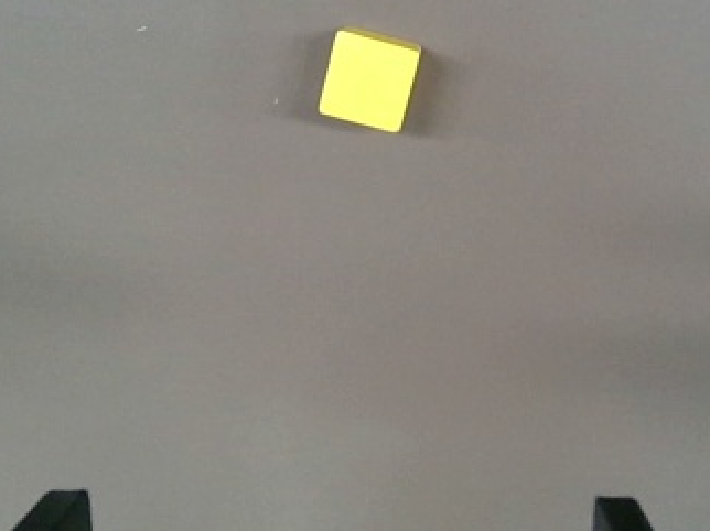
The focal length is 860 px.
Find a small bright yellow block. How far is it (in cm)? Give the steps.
Pixel: (369, 78)
Edge pixels: (359, 122), (381, 34)
Apparent size = √((381 - 359)² + (122 - 34)²) = 91 px
Real size ≈ 5.2 cm
Distance from the camera = focal length × real size / apparent size = 860 × 5.2 / 91 = 49.1 cm
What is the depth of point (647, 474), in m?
0.607
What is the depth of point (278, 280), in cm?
58.1
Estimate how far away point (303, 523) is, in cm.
63.0
